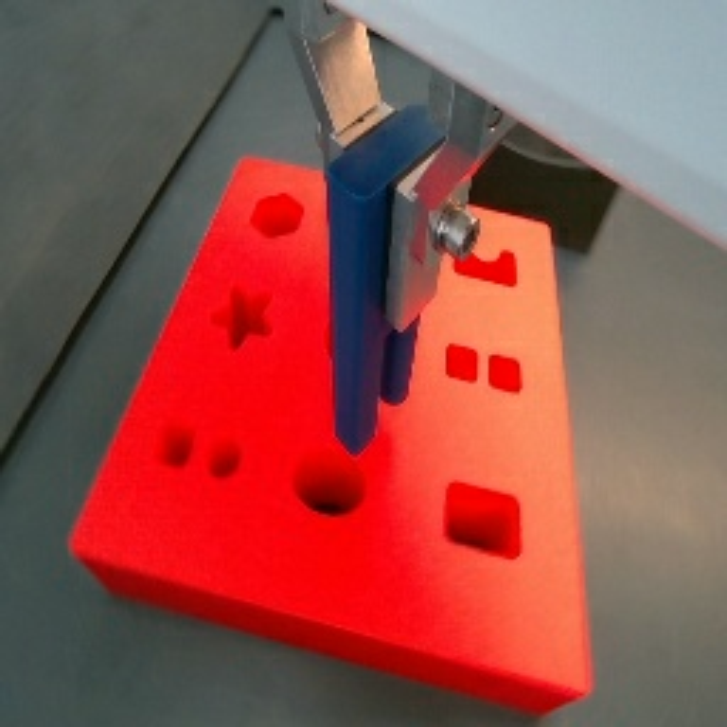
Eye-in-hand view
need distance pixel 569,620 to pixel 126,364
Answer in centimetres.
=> It's about 28.4 cm.
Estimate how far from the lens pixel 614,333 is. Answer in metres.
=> Roughly 0.339 m.
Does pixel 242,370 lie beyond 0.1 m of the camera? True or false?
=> true
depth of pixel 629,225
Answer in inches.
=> Estimated at 15.7 in.
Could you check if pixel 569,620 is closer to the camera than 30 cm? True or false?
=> true
